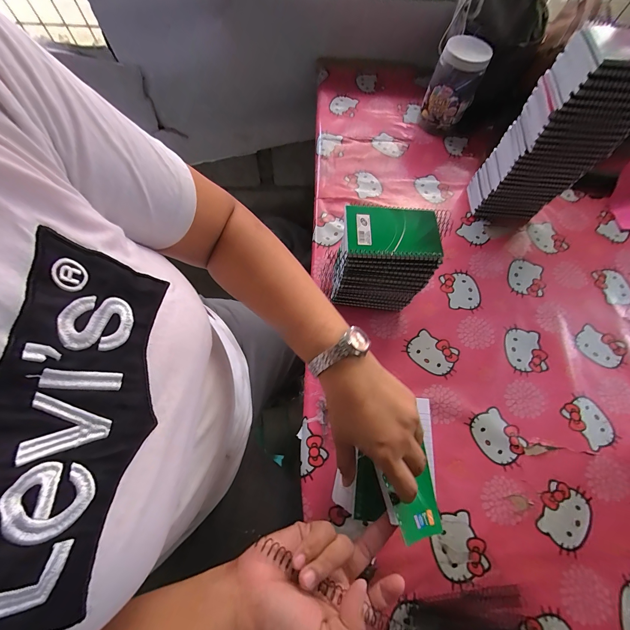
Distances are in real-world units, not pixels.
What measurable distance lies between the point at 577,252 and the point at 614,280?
8.5 cm

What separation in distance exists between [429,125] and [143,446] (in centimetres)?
85.5

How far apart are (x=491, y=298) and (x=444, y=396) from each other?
0.220 metres

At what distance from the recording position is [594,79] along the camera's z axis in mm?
373

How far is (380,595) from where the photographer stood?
256mm

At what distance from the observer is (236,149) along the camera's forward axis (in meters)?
0.993

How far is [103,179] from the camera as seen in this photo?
0.645 ft

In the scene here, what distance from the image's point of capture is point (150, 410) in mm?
196

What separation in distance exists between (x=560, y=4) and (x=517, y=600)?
4.660ft

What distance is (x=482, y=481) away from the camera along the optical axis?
42.9 cm

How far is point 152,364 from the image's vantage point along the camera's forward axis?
20.0cm

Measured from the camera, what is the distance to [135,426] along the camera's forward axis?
0.608 ft

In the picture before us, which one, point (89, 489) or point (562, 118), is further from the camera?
point (562, 118)

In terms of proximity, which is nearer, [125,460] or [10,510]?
[10,510]

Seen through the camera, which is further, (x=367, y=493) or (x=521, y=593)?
(x=521, y=593)

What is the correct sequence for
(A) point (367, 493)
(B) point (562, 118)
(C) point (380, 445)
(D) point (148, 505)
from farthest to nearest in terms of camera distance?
(B) point (562, 118) → (A) point (367, 493) → (C) point (380, 445) → (D) point (148, 505)

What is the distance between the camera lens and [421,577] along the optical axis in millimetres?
379

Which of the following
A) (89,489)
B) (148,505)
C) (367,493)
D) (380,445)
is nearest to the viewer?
(89,489)

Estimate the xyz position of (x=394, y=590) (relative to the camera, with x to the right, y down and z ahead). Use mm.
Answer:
(70, 242, 250)

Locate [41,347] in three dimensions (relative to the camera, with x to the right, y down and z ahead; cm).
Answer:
(-14.7, 1.7, 15.4)

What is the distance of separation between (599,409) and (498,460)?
21.0 centimetres

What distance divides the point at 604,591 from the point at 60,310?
0.692m

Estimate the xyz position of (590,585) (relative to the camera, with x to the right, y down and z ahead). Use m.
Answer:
(0.374, 0.367, 0.388)
